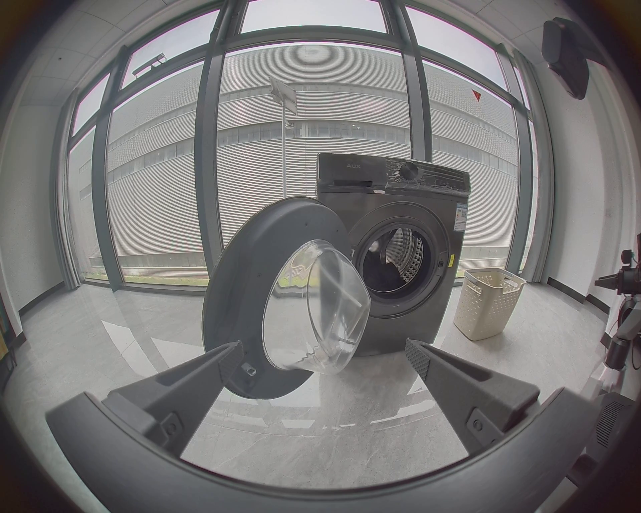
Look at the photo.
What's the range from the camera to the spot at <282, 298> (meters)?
0.271 m
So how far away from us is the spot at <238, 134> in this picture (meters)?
0.962 m
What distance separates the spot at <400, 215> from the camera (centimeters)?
53.3 cm
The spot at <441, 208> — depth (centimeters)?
52.3 cm
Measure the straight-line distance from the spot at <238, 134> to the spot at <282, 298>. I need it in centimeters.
122.9 cm
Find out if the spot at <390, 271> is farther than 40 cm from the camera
yes
